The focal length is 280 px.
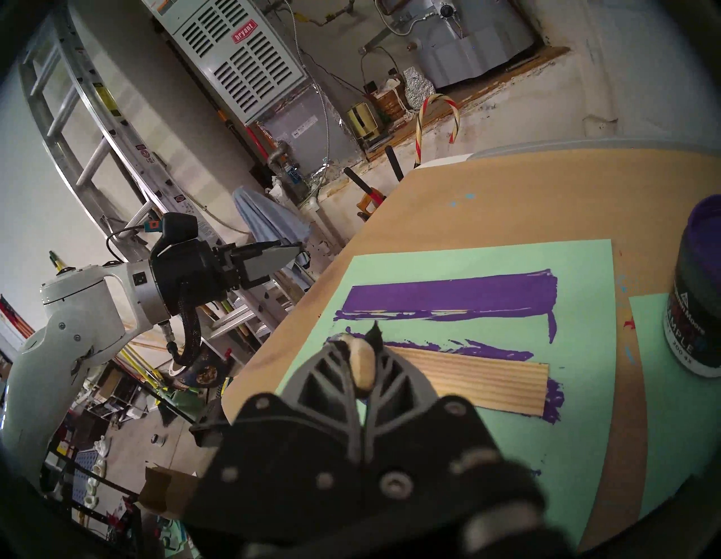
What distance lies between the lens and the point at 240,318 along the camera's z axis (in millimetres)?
1210

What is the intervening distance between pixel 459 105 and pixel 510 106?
248 millimetres

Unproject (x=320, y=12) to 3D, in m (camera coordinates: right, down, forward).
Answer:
(-0.217, -1.517, 1.365)

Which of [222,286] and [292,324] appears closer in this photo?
[222,286]

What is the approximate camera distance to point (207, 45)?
93.3 centimetres

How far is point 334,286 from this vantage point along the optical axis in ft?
1.18

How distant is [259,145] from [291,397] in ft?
5.71

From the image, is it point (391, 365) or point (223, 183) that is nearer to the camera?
point (391, 365)

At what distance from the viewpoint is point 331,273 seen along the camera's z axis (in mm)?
385

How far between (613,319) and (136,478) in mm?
2703

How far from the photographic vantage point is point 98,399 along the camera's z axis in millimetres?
1912

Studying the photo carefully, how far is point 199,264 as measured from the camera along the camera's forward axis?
11.64 inches

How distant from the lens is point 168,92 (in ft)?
3.85

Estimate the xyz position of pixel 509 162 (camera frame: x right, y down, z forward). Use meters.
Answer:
(0.197, -0.141, 0.333)

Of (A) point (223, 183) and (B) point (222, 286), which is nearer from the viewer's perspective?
(B) point (222, 286)

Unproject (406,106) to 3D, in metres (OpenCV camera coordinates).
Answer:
(0.269, -0.901, 1.423)

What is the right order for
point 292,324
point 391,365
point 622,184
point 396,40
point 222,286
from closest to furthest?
1. point 391,365
2. point 622,184
3. point 222,286
4. point 292,324
5. point 396,40

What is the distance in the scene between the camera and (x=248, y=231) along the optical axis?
1422 millimetres

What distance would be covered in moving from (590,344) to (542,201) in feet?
0.54

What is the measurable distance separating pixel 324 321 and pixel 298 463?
26.6 centimetres

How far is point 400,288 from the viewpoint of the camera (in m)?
0.29

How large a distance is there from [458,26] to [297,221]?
1.11 meters

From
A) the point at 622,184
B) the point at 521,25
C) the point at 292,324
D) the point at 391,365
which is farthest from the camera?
the point at 521,25
